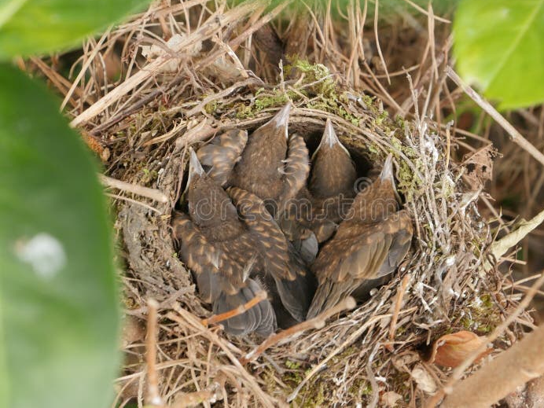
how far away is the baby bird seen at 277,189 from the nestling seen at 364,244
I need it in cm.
about 6.1 cm
